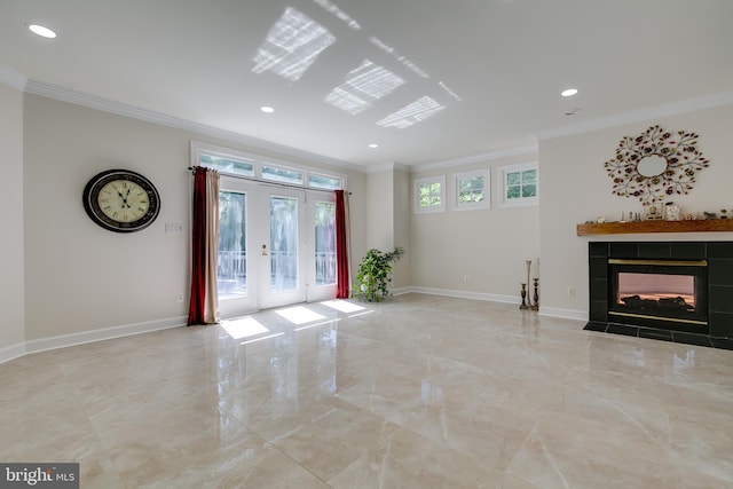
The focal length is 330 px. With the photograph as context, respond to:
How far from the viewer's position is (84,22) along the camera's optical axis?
94.9 inches

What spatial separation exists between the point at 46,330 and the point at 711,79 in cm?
746

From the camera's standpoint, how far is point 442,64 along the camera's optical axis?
9.84ft

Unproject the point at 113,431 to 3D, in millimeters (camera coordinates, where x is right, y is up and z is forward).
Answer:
(-1570, -1161, 2041)

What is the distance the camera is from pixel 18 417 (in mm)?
2195

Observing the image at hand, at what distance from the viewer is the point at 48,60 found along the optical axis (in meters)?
2.94

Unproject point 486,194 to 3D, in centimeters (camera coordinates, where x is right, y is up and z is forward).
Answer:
(226, 95, 621)

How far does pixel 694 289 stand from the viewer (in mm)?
3998

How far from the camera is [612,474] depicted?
1.65 metres

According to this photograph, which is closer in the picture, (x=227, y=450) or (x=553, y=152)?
(x=227, y=450)

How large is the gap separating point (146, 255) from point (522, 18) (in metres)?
4.69

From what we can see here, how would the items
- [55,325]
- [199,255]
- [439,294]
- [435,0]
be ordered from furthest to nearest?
[439,294], [199,255], [55,325], [435,0]

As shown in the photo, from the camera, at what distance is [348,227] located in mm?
6723

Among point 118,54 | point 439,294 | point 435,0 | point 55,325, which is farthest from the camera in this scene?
point 439,294

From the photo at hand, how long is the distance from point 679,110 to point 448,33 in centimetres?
349

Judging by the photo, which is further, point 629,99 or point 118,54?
point 629,99

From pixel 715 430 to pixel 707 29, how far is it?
2891 millimetres

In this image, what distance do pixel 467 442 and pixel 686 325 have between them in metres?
3.95

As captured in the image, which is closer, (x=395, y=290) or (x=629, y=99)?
(x=629, y=99)

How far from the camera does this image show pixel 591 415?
2201 millimetres

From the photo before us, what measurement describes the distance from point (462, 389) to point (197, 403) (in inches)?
78.4

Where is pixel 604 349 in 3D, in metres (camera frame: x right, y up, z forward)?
(2.51, -1.11, 3.47)

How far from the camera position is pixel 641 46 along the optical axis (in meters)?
2.75
